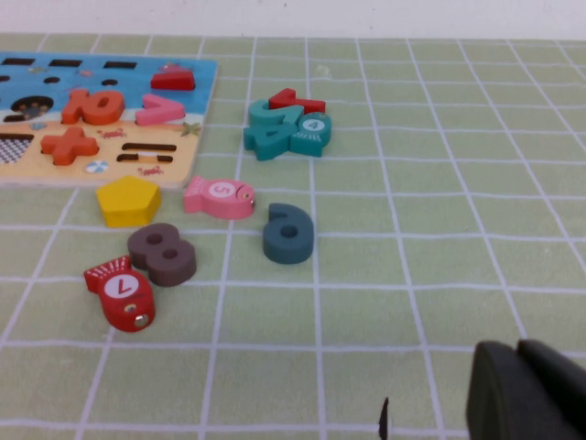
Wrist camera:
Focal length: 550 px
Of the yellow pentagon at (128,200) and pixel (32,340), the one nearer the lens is pixel (32,340).
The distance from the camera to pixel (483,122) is five hundred eleven millimetres.
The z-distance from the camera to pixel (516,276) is three hundred sixty-seven millimetres.
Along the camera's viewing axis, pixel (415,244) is three hundred eighty-four millimetres out.
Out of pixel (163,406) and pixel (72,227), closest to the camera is pixel (163,406).
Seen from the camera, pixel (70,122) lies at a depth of four hundred fifty-eight millimetres.
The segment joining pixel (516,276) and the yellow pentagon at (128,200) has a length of two hundred sixty-four millimetres.
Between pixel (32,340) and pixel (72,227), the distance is ninety-three millimetres.
